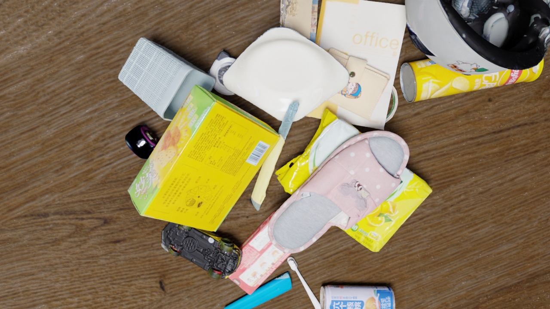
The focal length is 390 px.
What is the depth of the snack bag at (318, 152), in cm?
69.9
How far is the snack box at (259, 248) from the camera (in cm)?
74.4
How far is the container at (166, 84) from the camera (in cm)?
62.8
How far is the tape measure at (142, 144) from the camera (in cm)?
67.5
